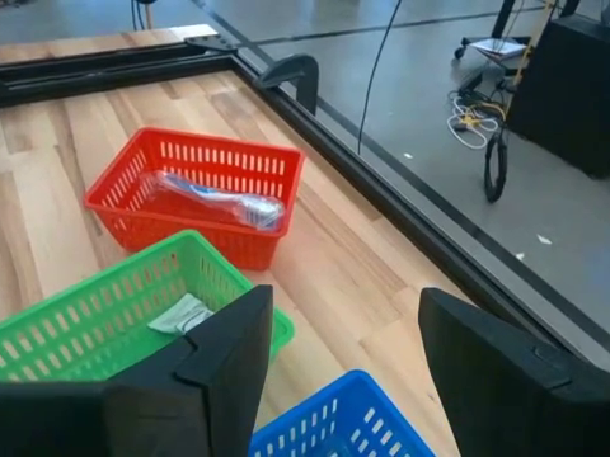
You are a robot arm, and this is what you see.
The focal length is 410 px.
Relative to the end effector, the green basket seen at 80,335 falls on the left.
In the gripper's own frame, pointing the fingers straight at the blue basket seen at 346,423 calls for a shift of 1cm right and 13cm down.
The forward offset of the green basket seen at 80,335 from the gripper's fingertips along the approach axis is 12cm.
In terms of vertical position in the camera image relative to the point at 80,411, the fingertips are further up.
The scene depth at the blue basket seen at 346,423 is 24cm.
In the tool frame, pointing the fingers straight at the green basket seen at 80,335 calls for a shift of 16cm left and 10cm down.
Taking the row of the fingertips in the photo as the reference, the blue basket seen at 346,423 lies below it.
